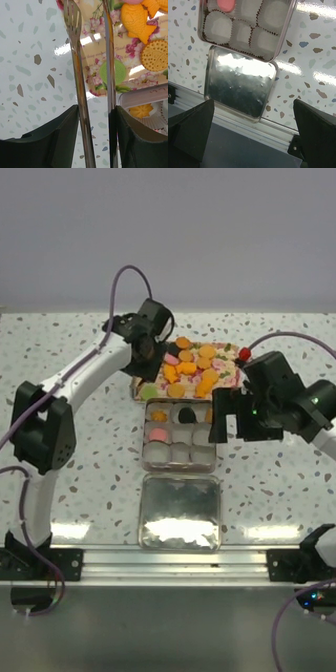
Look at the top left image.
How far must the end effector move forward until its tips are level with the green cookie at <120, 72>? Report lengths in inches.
around 3.3 inches
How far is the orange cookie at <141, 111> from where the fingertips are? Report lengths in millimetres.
around 114 millimetres
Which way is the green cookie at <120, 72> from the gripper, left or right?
right
